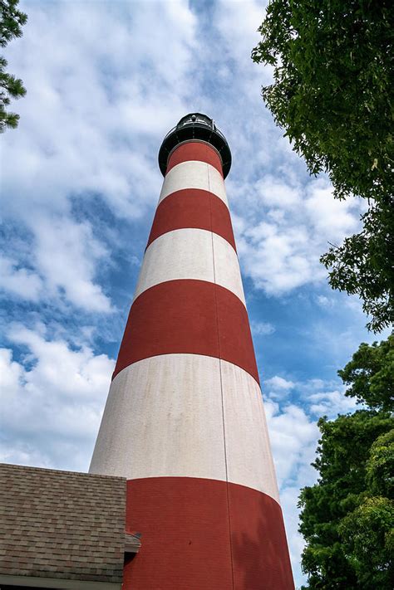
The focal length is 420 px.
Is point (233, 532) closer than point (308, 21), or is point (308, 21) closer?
point (308, 21)

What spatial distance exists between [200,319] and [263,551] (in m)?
4.45

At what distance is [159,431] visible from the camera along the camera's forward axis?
7.45 m

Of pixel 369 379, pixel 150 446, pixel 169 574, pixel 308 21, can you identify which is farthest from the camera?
pixel 369 379

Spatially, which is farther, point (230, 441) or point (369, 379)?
point (369, 379)

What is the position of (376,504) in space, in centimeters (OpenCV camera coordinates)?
(370, 435, 862)

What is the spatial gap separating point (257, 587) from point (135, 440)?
9.73 feet

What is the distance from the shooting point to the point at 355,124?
5371 mm

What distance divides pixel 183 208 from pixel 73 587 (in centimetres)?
903

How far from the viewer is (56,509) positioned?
624cm

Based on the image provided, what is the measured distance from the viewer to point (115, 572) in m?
5.25

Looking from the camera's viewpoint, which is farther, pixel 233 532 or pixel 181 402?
pixel 181 402

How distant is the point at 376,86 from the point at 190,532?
6695 mm

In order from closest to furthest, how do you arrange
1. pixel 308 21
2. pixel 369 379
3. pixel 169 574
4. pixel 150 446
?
1. pixel 308 21
2. pixel 169 574
3. pixel 150 446
4. pixel 369 379

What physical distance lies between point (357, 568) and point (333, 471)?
4.35 metres

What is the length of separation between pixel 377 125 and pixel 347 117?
0.39 meters

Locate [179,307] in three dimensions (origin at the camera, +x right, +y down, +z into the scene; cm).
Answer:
(-38, 28, 933)

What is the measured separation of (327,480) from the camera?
53.7ft

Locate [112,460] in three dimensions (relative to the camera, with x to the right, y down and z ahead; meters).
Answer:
(-1.53, 3.01, 7.58)

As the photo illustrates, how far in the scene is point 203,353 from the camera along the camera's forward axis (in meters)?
8.61

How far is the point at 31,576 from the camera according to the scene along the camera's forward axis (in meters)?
5.08

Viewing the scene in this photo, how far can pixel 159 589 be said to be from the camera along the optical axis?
19.4ft

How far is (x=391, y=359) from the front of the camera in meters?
12.8
